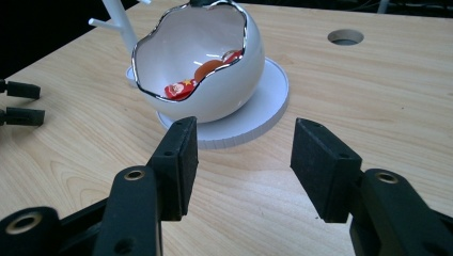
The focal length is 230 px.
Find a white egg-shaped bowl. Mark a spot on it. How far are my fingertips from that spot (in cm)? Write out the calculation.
Where the fingertips would meet: pixel (244, 141), depth ≈ 11.2 cm
White egg-shaped bowl: pixel (199, 32), depth ≈ 27.5 cm
Ahead = object depth - fingertip depth = 27.5 - 11.2 = 16.3 cm
Right of the fingertips ≈ -4.1 cm
Down from the fingertips ≈ -12.0 cm
Total distance = sqrt(ahead^2 + right^2 + down^2) = sqrt(16.3^2 + (-4.1)^2 + (-12.0)^2) = 20.7 cm
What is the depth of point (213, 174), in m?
0.23
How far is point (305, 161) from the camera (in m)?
0.09
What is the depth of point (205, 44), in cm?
28.2
